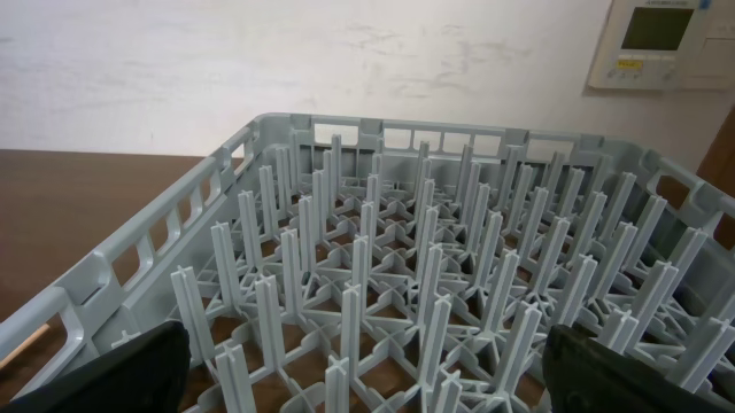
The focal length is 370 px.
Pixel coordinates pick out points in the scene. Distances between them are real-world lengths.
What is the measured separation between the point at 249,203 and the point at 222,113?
1.163 feet

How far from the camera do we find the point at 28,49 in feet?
1.840

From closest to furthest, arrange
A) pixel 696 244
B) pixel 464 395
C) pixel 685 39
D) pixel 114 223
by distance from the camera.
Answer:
pixel 464 395, pixel 696 244, pixel 114 223, pixel 685 39

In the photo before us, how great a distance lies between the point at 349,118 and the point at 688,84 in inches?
21.47

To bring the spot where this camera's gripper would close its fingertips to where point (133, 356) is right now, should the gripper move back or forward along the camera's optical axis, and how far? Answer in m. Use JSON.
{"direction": "back", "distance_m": 0.021}

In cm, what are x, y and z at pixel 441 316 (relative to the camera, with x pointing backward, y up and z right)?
(-21.0, -6.3, 4.4)

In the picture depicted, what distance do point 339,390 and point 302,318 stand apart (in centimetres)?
12.3

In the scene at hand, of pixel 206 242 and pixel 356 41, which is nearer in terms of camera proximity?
pixel 206 242

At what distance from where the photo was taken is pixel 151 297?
264 mm

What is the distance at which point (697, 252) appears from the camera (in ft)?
1.111

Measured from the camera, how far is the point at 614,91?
1.933 ft

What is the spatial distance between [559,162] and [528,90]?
18.3cm

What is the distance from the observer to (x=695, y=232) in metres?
0.309

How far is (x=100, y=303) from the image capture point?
0.221 m

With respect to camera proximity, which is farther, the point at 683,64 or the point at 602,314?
the point at 683,64

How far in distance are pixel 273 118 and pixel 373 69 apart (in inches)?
7.15

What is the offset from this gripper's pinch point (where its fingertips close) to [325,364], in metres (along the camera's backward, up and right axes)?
(-0.172, -0.079, -0.028)

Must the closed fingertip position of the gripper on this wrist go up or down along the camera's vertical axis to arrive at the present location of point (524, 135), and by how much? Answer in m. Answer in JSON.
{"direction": "up", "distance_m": 0.126}

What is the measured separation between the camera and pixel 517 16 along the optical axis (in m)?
0.539

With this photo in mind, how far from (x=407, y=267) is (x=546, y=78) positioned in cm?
41.5

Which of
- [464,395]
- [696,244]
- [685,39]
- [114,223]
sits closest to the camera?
[464,395]

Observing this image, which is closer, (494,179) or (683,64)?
(494,179)

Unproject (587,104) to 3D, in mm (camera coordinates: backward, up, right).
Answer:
(-601, 163, 363)

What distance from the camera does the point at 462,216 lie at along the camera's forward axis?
44.4cm

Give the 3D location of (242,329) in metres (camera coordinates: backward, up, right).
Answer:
(-0.282, -0.095, -0.092)

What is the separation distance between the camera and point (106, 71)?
0.577m

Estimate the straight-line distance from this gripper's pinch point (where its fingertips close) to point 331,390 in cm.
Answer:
9.6
